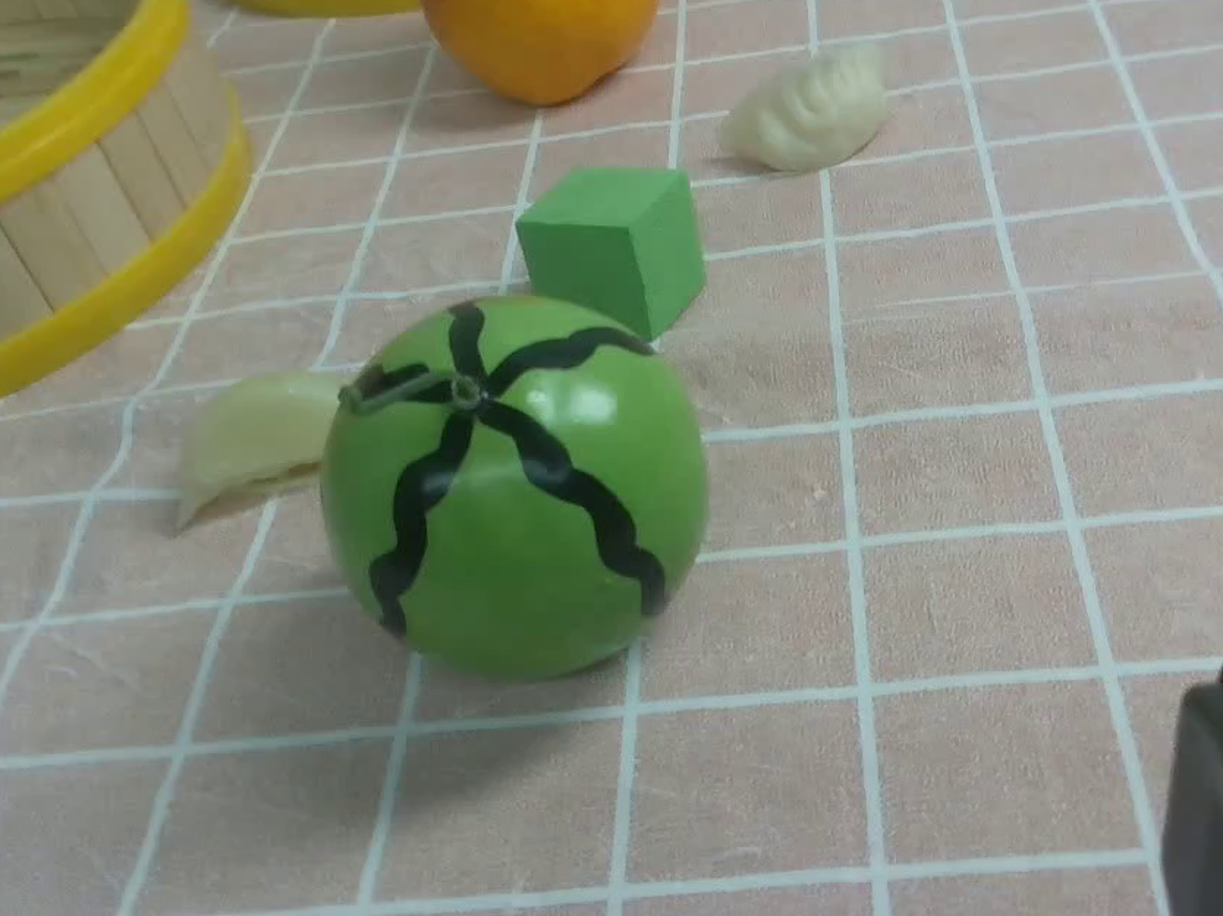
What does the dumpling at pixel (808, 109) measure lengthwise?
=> 54 millimeters.
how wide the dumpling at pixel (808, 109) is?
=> 31 millimeters.
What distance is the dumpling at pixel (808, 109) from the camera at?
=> 401 millimeters.
